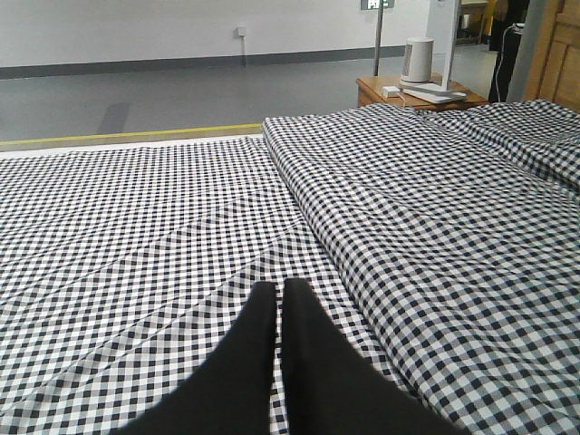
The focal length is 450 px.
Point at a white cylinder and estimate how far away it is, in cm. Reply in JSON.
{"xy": [418, 61], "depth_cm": 194.4}
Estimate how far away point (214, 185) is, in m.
1.169
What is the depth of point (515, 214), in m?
0.824
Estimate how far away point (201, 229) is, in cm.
97.6
